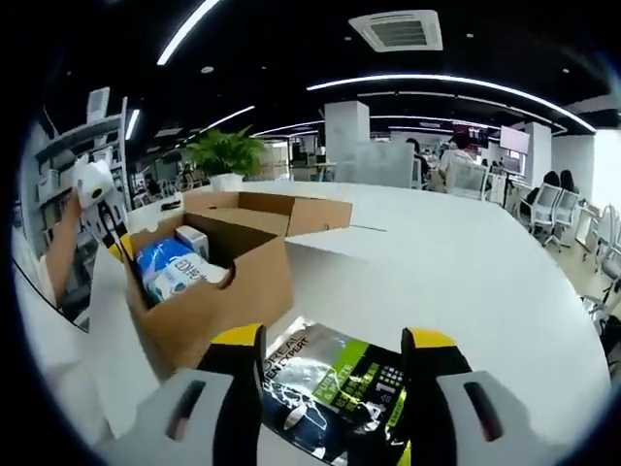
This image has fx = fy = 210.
what's the real distance the white table at pixel x=466, y=262 to the potted plant at pixel x=224, y=149
(in cm) Format: JSON
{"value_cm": 87.8}

Is the box at pixel x=213, y=291 farther from the camera than the white table at pixel x=466, y=262, or is it the other way around? Format: JSON
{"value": "white table"}

Of the two, point x=223, y=314 and the potted plant at pixel x=224, y=149, which one is farther back? Format: JSON
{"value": "potted plant at pixel x=224, y=149"}

What's the camera's distance to point x=277, y=364? (in cm) Format: JSON
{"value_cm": 15.2}

Checking: how far is point x=221, y=284 from my camera right now? (in cm) Format: JSON
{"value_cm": 14.5}

Need to know how much deeper point x=205, y=258 is than point x=408, y=347. (in cm) Format: JSON
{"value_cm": 19.3}

Compare the depth of point x=422, y=180 and point x=478, y=191; which is closer to the camera? Format: JSON
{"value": "point x=478, y=191"}

